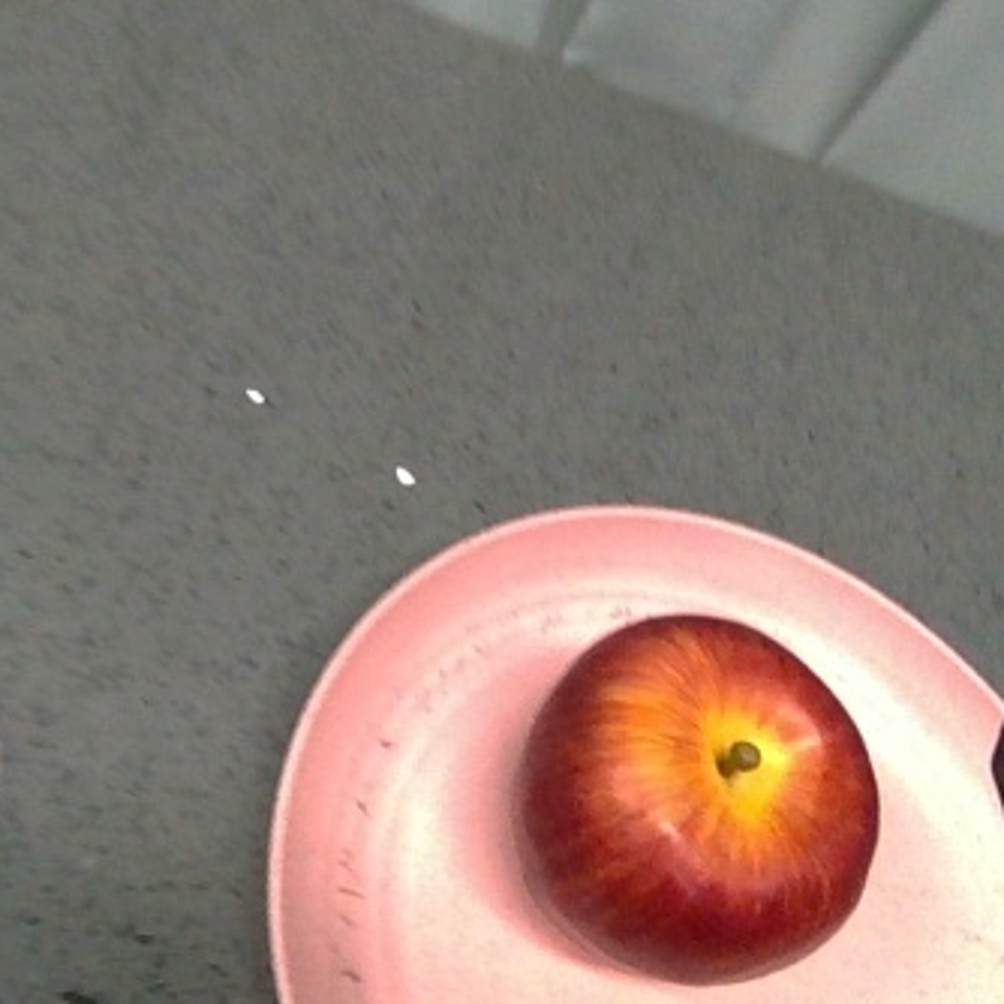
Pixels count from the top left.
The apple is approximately 7.4 centimeters in width.
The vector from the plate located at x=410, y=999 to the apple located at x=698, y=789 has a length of 8.4 centimeters.
